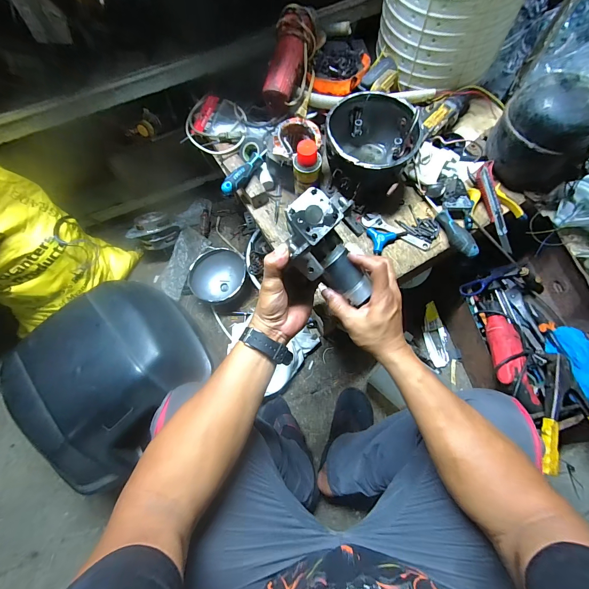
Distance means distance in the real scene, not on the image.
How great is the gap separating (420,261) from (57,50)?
0.873m

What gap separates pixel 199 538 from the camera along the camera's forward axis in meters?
0.379

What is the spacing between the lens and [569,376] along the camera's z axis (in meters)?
0.660

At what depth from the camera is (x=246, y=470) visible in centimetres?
42.9

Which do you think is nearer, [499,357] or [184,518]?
[184,518]

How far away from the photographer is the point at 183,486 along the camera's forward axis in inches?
12.65

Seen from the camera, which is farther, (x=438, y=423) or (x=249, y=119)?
(x=249, y=119)

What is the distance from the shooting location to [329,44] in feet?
2.339

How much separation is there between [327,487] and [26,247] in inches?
35.81

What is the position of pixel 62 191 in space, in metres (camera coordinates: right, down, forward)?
(-0.643, -0.285, 0.824)

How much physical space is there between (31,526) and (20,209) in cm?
80.3

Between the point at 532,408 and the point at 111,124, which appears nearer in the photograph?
the point at 532,408

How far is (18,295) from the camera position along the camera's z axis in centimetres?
73.2

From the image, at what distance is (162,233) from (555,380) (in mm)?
1080

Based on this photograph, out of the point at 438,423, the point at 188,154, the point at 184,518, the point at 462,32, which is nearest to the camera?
the point at 184,518

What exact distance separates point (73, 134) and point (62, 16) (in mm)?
226

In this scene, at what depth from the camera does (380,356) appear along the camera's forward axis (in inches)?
15.72

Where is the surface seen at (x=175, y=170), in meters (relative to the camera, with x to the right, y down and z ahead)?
(-0.390, -0.406, 0.972)

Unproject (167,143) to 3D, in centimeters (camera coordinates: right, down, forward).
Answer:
(-38.2, -45.2, 89.1)

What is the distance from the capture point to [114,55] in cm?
67.8

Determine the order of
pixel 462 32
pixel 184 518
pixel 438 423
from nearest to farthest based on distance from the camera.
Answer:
pixel 184 518 < pixel 438 423 < pixel 462 32

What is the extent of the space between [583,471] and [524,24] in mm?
1180

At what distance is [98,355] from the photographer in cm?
57.9
